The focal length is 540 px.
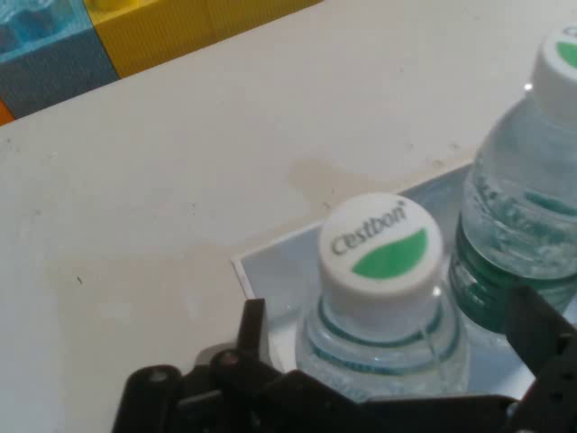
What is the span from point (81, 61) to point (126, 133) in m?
0.353

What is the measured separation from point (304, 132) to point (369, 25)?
13.5 cm

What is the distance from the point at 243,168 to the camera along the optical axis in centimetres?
41.0

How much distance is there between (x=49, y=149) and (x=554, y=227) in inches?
15.17

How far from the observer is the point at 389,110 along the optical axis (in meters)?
0.426

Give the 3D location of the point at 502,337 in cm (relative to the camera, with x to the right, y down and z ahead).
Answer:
(11.0, 6.3, 28.4)

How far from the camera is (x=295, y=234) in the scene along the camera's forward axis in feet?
0.931

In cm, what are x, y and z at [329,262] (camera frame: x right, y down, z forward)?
(1.1, 1.2, 14.2)

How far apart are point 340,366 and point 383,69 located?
331 mm

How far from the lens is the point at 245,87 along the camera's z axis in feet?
1.513

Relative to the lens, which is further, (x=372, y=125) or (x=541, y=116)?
(x=372, y=125)

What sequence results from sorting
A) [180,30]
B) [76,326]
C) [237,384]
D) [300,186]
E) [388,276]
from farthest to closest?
[180,30], [300,186], [76,326], [388,276], [237,384]

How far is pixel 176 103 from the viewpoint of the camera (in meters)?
0.461

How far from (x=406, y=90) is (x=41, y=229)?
29.6 cm

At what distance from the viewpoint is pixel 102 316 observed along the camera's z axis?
353 millimetres

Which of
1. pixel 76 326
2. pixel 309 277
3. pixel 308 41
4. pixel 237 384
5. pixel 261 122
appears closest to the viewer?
pixel 237 384

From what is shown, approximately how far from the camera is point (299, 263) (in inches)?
11.78

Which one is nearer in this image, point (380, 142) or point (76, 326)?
point (76, 326)

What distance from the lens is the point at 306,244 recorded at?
0.291m

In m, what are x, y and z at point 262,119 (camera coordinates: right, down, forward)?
(-0.021, -0.077, 0.437)

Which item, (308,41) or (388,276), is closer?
(388,276)

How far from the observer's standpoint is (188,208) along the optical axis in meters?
0.395

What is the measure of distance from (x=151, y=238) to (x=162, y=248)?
0.013m
